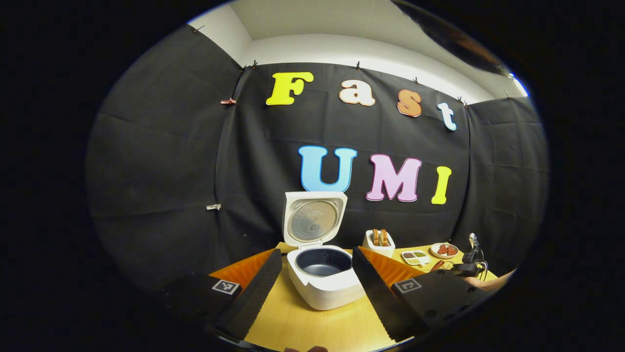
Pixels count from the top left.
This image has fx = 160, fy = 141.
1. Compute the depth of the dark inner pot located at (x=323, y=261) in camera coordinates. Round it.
57 cm
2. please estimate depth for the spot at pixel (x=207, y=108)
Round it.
67 cm
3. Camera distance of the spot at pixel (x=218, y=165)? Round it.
84 cm
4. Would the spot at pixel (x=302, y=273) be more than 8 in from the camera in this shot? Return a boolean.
True
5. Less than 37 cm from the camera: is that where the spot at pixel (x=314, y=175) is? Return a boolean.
False
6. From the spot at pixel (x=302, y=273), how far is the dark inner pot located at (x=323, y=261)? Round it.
18 cm
